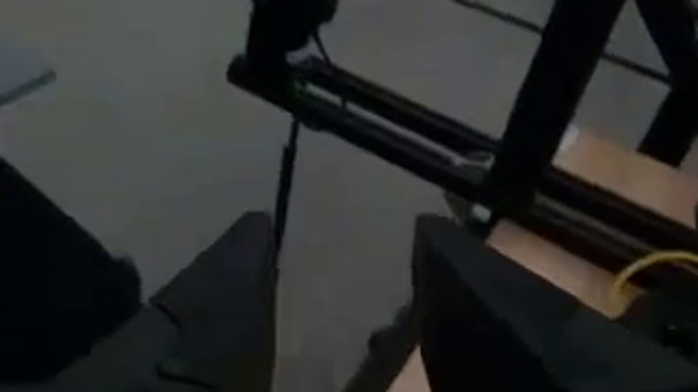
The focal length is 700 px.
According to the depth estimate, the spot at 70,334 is 0.54 meters from the camera.
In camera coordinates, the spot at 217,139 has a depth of 1.75 meters.
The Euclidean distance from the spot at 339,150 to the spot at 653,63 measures 1.26 meters.
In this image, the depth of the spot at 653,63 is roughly 2.44 meters.
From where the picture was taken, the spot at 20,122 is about 1.65 meters away.
